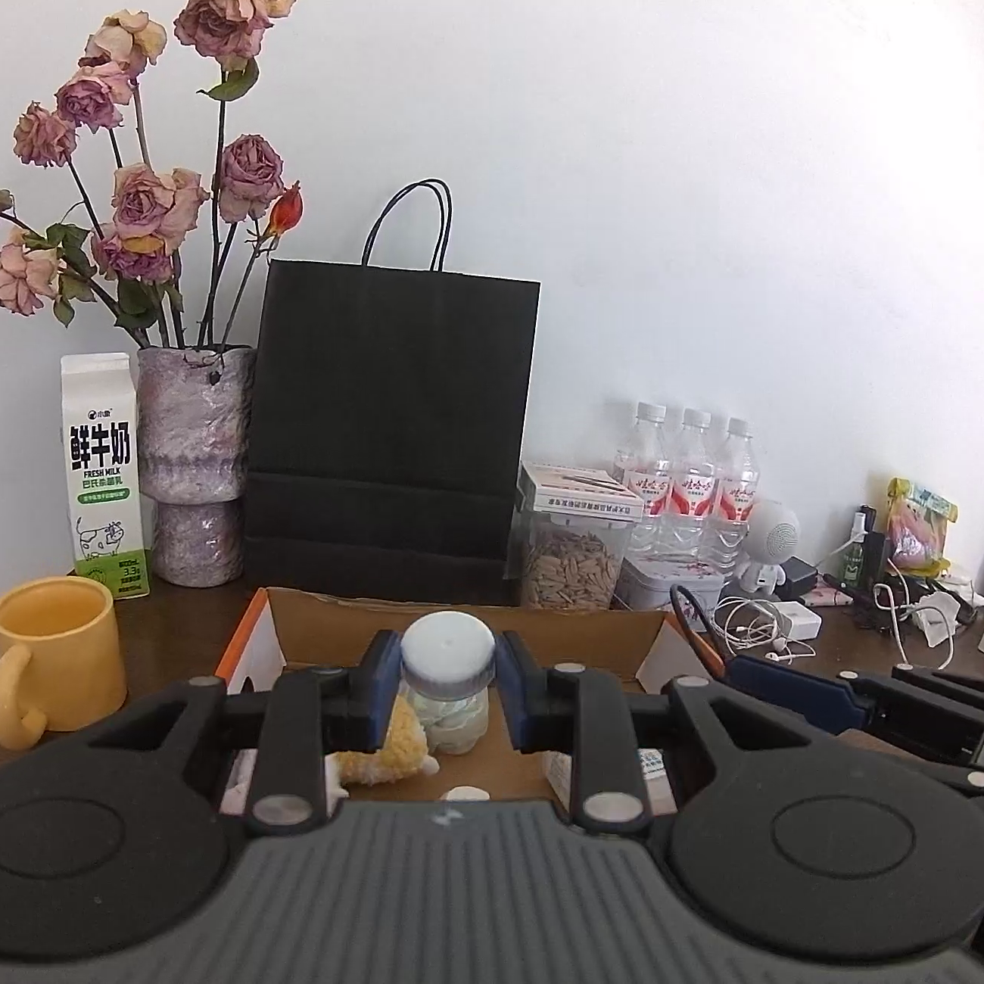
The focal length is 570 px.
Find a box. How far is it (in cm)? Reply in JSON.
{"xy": [576, 521], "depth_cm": 51.9}
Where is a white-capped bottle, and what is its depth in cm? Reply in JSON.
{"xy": [736, 469], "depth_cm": 62.3}
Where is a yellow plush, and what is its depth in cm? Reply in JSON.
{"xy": [404, 756], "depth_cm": 30.1}
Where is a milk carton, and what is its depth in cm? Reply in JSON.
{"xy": [97, 384], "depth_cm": 43.0}
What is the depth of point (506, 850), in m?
0.052
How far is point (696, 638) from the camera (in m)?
0.392
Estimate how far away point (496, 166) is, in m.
0.549
